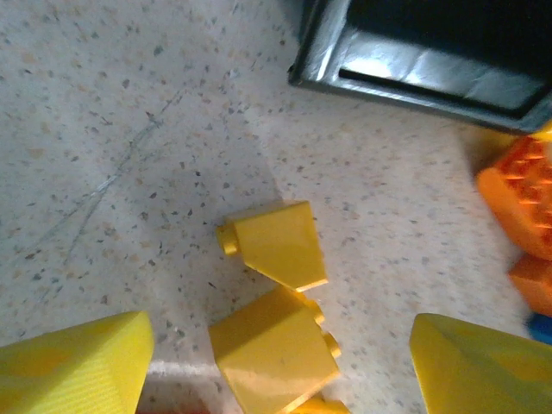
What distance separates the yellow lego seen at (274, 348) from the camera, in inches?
4.8
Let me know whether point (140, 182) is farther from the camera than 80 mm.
yes
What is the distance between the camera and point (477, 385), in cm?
6.3
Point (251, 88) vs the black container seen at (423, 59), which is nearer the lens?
black container seen at (423, 59)
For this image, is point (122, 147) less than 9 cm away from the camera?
no
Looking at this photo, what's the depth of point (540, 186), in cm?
17.0
